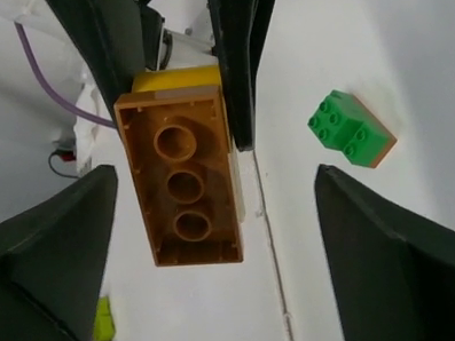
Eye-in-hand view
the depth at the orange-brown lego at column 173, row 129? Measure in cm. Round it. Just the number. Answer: 14
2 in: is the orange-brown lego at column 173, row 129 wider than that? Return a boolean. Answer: False
